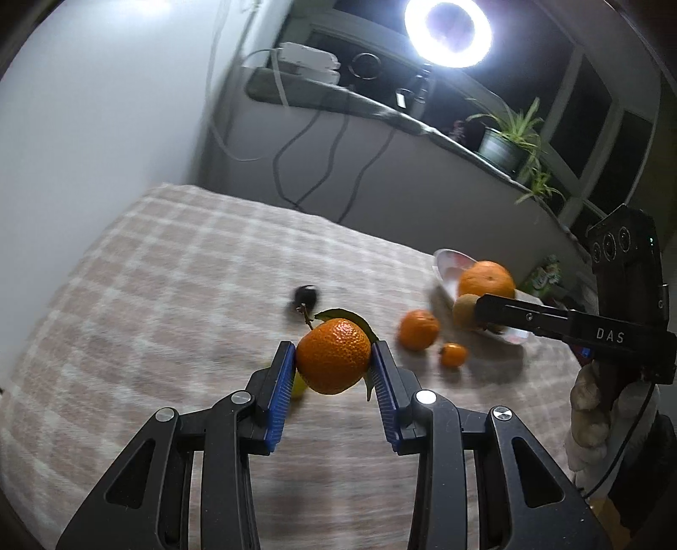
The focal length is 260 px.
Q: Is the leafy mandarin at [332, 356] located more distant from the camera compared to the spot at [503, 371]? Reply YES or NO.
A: NO.
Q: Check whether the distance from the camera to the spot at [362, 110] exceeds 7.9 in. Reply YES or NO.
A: YES.
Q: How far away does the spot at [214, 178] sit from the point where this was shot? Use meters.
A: 0.557 m.
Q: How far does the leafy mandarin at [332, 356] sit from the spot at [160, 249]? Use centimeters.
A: 20.9 cm.
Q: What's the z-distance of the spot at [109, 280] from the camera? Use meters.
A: 0.163 m.
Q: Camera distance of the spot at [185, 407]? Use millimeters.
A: 127 mm.
